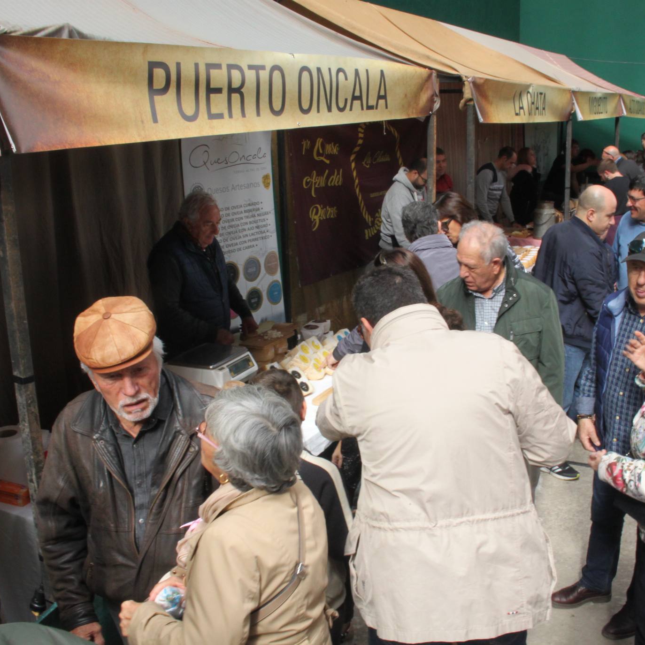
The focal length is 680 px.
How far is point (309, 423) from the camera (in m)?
3.373
